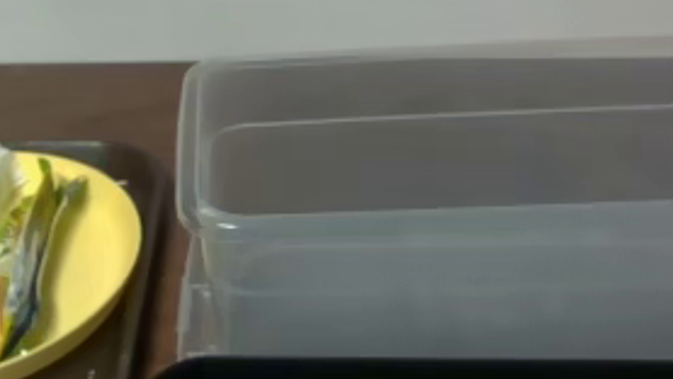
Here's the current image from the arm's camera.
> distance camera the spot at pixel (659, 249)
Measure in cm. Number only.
27.6
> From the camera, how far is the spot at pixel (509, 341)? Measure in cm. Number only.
29.8
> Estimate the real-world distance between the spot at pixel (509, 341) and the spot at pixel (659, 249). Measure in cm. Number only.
5.9
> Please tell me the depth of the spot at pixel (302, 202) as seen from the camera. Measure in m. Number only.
0.394
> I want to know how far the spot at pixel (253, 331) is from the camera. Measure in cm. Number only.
28.4
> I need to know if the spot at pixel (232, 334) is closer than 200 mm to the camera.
nope
